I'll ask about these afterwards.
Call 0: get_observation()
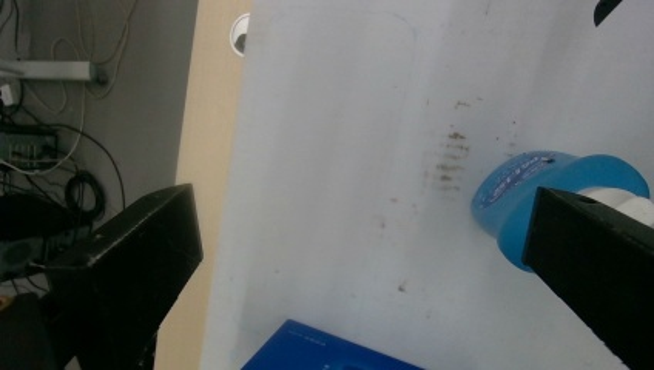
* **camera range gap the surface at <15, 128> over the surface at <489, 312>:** 96.9 cm
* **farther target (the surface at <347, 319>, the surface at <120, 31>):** the surface at <120, 31>
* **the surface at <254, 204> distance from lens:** 42.6 cm
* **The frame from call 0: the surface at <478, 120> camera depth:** 34.4 cm
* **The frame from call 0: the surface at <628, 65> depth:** 30.5 cm
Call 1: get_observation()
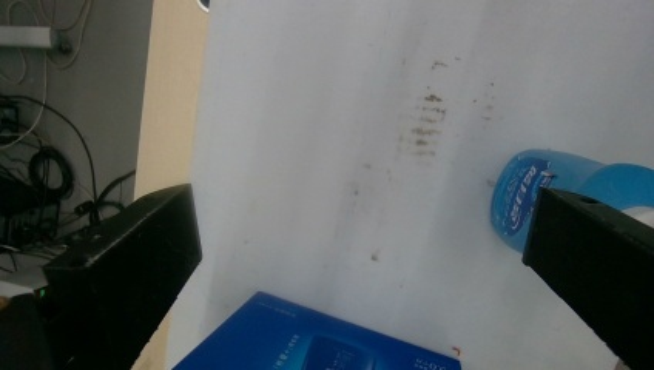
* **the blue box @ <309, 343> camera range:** 33.5 cm
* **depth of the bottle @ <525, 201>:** 25.4 cm
